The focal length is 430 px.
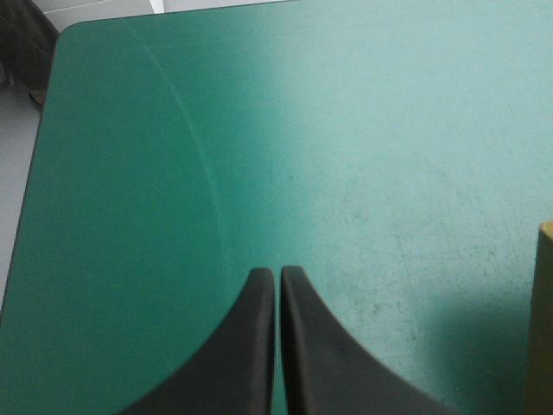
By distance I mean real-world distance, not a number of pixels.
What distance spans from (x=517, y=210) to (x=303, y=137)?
0.205 metres

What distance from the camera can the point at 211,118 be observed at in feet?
1.482

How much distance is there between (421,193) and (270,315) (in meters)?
0.335

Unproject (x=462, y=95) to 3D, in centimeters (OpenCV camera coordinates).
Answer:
(19.5, -9.3, 44.2)

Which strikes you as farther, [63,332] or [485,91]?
[485,91]

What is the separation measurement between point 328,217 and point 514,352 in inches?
7.06

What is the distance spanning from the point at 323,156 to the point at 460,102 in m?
0.153

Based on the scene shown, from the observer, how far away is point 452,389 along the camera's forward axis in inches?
12.94

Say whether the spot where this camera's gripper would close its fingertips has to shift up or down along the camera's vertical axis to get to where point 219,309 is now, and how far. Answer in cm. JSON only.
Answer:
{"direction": "down", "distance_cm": 7.4}

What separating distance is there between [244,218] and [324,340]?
12.71 inches

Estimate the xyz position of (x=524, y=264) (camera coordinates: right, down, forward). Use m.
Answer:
(0.213, 0.066, 0.365)

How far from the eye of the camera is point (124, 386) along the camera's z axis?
1.134 feet

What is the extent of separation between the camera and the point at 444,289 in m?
0.360

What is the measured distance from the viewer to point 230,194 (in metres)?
0.413

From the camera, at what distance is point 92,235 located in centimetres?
40.3

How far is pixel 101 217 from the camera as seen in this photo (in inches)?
16.17

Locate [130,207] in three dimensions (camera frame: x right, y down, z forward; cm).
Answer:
(-13.8, 2.0, 41.3)

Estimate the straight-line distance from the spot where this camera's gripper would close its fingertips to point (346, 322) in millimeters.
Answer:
255

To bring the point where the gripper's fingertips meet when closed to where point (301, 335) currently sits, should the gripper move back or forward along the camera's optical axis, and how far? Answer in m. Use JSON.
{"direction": "back", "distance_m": 0.039}

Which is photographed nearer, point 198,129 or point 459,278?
point 459,278

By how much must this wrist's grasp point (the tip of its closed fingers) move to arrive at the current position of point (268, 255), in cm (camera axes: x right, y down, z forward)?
(-0.6, 3.1, 26.3)

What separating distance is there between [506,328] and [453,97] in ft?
0.746

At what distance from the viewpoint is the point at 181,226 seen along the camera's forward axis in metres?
0.402

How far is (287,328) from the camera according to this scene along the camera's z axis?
0.306 ft
